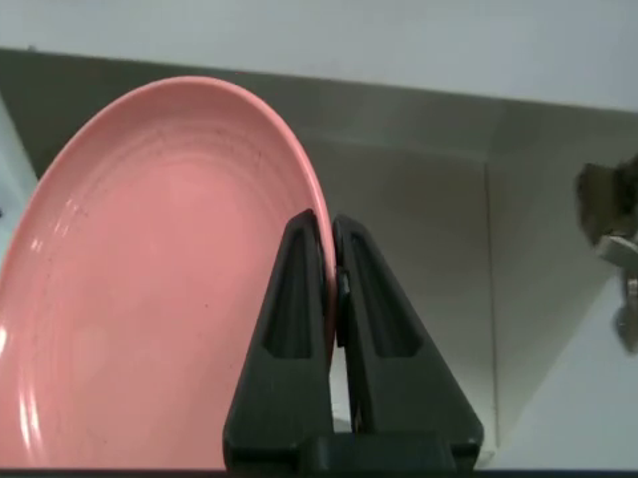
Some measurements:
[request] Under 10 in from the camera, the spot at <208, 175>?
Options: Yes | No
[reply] Yes
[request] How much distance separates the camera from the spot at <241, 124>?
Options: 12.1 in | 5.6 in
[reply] 5.6 in
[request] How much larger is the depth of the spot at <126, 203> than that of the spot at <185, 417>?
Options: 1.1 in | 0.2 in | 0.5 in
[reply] 1.1 in
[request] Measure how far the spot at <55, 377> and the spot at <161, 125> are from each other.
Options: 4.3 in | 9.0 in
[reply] 4.3 in
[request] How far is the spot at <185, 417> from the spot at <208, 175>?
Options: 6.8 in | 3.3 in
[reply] 3.3 in
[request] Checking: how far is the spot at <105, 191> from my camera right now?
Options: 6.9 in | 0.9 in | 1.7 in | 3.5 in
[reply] 6.9 in
